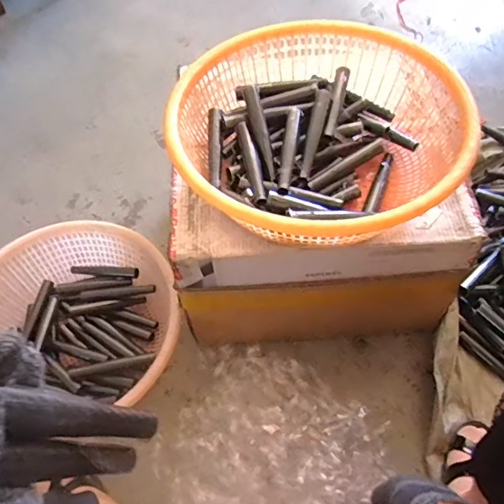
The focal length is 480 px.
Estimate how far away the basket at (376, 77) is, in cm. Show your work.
Endpoints: (161, 132), (481, 132)
Actual size ≈ 46.5 cm
Apparent size = 481 - 161 = 320 px
Distance = focal length * actual size / apparent size = 480 * 46.5 / 320 = 69.8 cm
